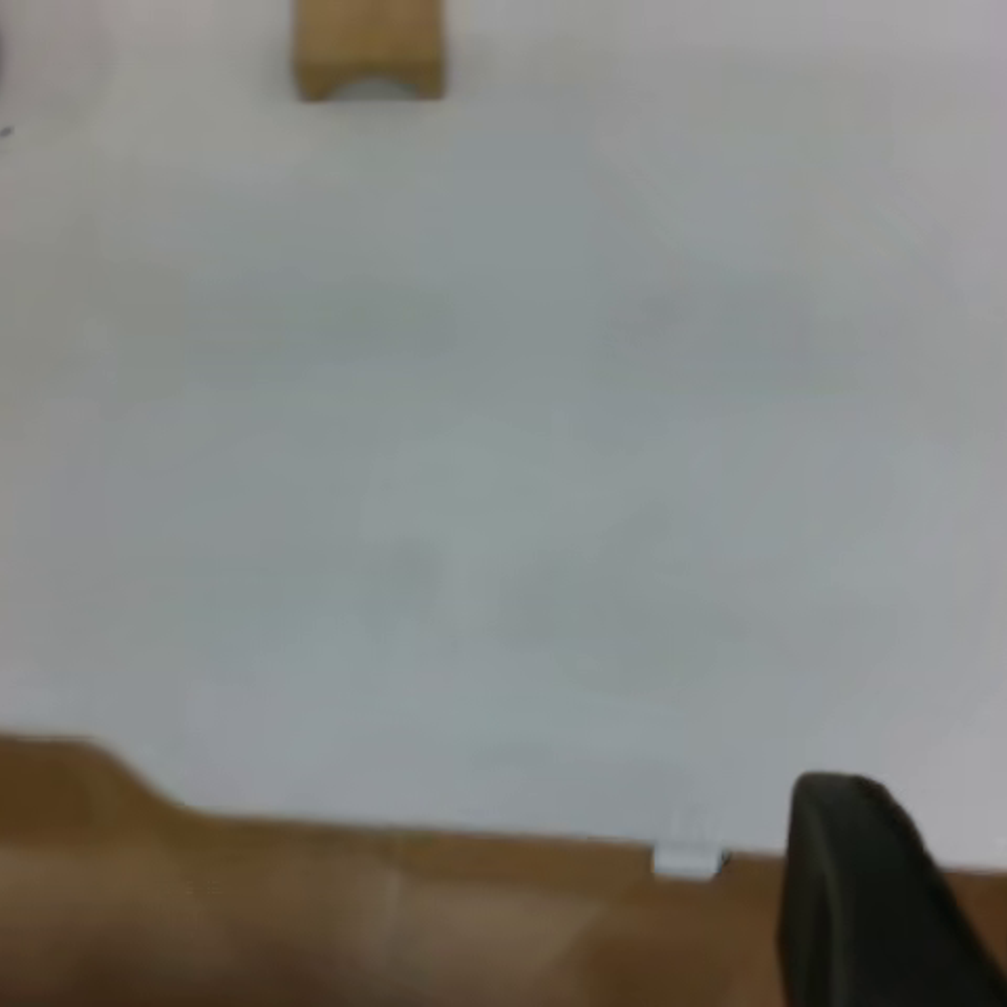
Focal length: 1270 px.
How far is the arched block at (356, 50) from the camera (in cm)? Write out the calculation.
Physical span ≈ 6.1 cm
Opposite edges: (292, 50), (445, 50)
Span in pixels = 445 - 292 = 153 px
Distance from the camera = focal length · physical span / span in pixels = 1270 · 6.1 / 153 = 50.6 cm
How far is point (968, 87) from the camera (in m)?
0.523
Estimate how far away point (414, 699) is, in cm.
46.9
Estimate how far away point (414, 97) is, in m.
0.536
